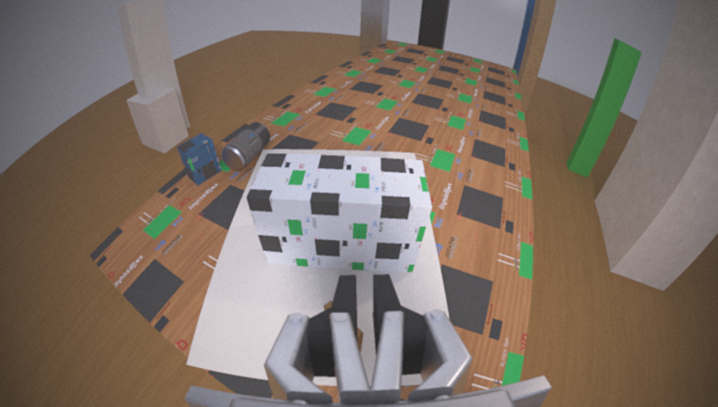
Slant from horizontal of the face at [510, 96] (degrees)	0
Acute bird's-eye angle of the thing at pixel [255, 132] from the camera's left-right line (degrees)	73
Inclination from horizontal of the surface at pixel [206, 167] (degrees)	90
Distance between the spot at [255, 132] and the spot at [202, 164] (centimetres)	14.1
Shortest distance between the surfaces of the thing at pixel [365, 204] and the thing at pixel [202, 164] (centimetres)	22.7
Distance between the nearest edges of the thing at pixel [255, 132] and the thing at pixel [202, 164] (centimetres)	1.0
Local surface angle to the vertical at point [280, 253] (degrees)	0
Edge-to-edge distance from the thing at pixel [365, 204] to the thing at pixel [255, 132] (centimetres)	17.3
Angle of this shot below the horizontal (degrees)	44
